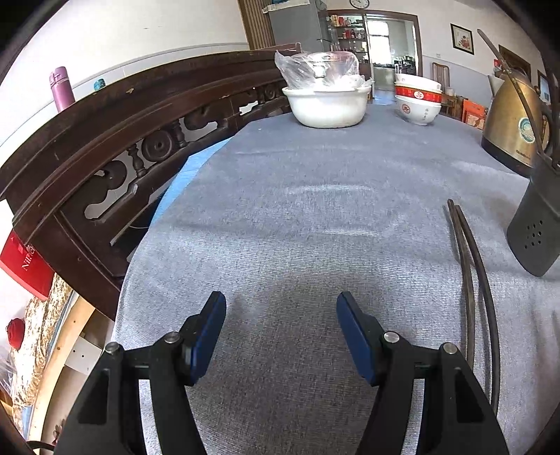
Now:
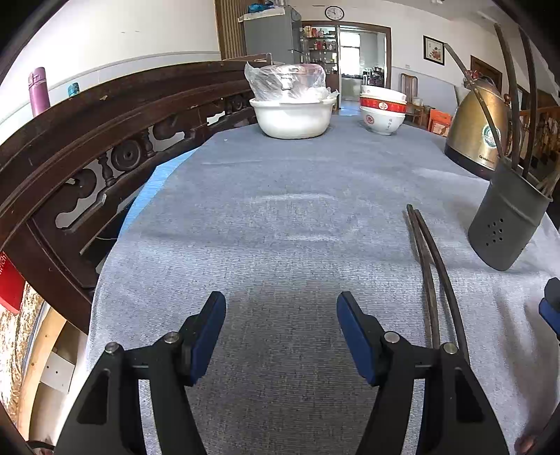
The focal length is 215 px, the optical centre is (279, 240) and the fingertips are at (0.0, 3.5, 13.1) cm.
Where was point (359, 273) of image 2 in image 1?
[399, 272]
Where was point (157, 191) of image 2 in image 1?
[189, 181]
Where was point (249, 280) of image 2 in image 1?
[284, 275]
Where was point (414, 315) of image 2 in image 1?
[452, 320]
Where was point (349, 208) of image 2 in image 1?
[388, 201]
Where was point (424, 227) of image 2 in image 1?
[465, 224]
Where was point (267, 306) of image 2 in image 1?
[302, 304]
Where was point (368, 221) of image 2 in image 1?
[408, 215]
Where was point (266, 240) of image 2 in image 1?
[303, 233]
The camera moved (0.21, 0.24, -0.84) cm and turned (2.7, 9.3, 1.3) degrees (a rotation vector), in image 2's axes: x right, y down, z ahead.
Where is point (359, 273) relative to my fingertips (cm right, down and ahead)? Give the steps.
Match in image 1: (399, 272)
Lens distortion: too large to triangulate
Depth: about 15.4 cm
Right of the camera: about 6.1 cm
Down from the camera: about 2.5 cm
Offset = (right, down, depth) - fingertips = (6.1, 2.5, 15.4) - (0.0, 3.5, 13.1) = (6.1, -1.0, 2.3) cm
Would closing now pinch that exact spot? no
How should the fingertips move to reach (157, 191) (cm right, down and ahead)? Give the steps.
Match in image 1: (189, 181)
Lens distortion: too large to triangulate
Depth: about 27.2 cm
Right of the camera: about -17.8 cm
Down from the camera: about -7.1 cm
Offset = (right, down, depth) - fingertips = (-17.8, -7.1, 27.2) - (0.0, 3.5, 13.1) = (-17.8, -10.6, 14.1) cm
Would closing now pinch that exact spot? no
